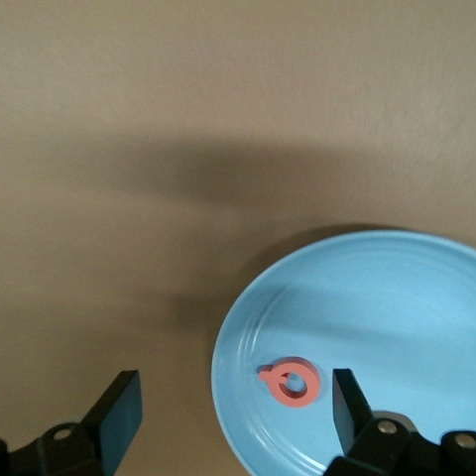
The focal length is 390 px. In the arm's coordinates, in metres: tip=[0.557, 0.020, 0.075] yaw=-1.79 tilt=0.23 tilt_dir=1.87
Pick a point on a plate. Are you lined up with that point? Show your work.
Plate: at (417, 317)
Spot straight below the gripper: (267, 311)
Offset right in the picture ≈ 0.088 m
Offset up in the picture ≈ 0.000 m
Picture right, in the arm's axes = (cos(yaw), sin(yaw)) = (cos(-1.79), sin(-1.79)) = (-0.217, -0.976)
Picture up, in the arm's axes = (-sin(yaw), cos(yaw)) = (0.976, -0.217)
Move = offset right × picture right + offset up × picture up = 0.088 × (-0.217, -0.976) + 0.000 × (0.976, -0.217) = (-0.019, -0.086) m
Target = tip + move = (0.557, 0.020) + (-0.019, -0.086) = (0.538, -0.066) m
Distance to move = √((-0.019)² + (-0.086)²) = 0.088 m
Lined up (within 0.02 m)? 0.088 ≥ 0.02, so no
